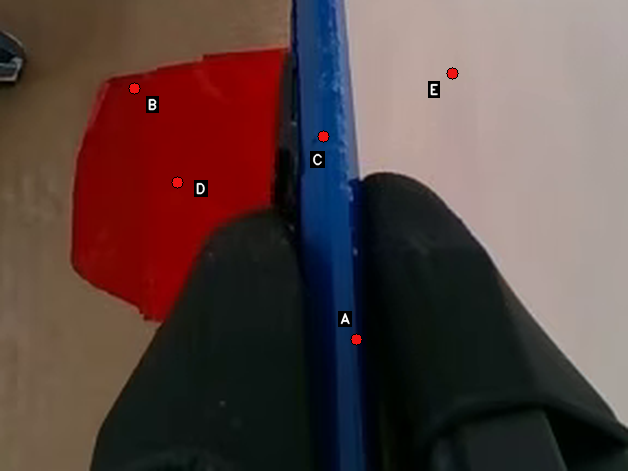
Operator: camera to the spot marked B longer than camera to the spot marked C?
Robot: Yes.
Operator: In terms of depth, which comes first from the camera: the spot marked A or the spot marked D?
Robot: The spot marked A.
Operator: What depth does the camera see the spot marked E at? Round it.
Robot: 0.20 m.
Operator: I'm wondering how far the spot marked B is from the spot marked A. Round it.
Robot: 0.08 m.
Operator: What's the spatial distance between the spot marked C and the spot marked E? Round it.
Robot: 0.12 m.
